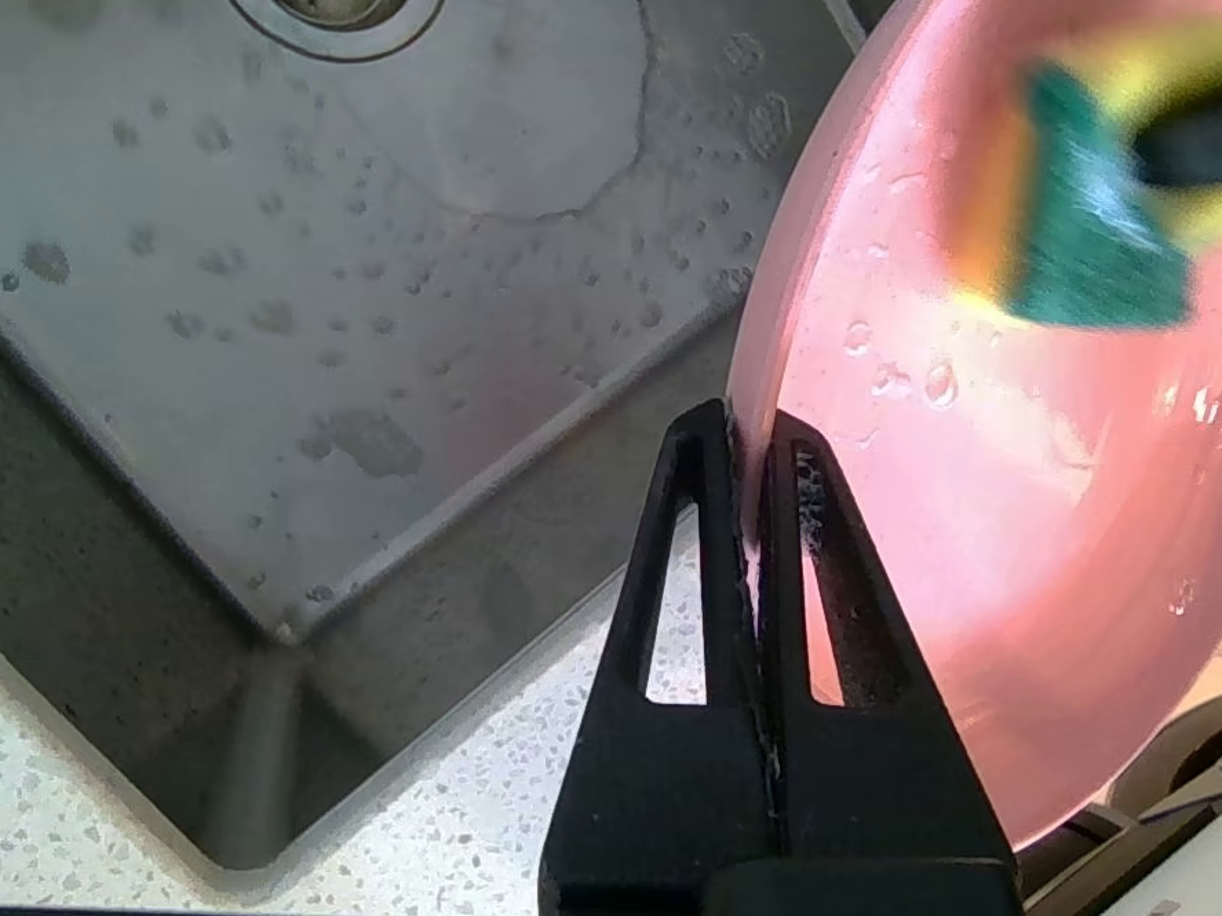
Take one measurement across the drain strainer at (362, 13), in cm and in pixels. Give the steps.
Physical size ~ 9.4 cm
Opposite edges: (243, 13), (434, 13)
Size in pixels = 434 - 243 = 191 px
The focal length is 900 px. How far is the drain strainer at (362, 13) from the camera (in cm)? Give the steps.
Distance from the camera = focal length * physical size / size in pixels = 900 * 9.4 / 191 = 44.3 cm
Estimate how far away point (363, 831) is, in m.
0.262
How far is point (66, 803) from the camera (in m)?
0.242
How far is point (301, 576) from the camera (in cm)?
45.2
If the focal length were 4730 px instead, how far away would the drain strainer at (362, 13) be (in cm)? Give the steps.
Distance from the camera = focal length * physical size / size in pixels = 4730 * 9.4 / 191 = 232.8 cm
